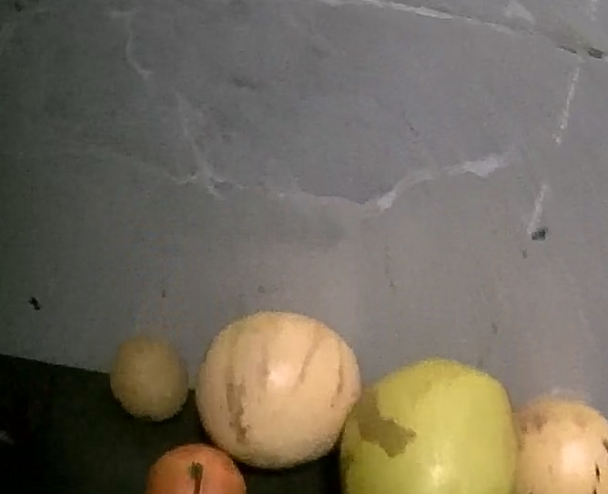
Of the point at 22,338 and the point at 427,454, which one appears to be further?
the point at 22,338

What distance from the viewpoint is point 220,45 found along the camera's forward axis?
0.516 feet

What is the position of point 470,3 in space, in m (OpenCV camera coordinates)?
(0.039, -0.056, 0.145)

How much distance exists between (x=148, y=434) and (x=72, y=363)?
45 millimetres

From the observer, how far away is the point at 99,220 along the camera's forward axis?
0.187 m

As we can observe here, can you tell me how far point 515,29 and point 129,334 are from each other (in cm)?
14.2

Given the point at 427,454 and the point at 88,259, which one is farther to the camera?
the point at 88,259

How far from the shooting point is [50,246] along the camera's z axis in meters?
0.193

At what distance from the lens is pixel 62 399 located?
0.632 ft

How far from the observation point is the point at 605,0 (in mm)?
139

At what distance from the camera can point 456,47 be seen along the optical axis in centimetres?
15.1

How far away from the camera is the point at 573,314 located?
0.601ft

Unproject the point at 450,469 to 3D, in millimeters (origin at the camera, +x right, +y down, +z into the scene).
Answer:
(34, 48, 145)

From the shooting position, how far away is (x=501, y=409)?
0.160 m

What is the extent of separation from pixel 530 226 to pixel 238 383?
3.40 inches

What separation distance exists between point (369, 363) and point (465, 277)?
0.039 m

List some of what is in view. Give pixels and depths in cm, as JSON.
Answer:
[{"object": "grey wall", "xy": [281, 81], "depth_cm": 16.1}, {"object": "large pale striped melon", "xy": [278, 389], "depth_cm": 16.3}, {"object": "smaller striped melon", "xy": [564, 468], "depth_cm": 15.9}, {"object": "small orange fruit", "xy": [195, 490], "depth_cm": 14.8}, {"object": "green pear-shaped fruit", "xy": [426, 468], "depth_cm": 14.4}, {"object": "small olive-brown fruit", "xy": [150, 379], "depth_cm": 18.0}]
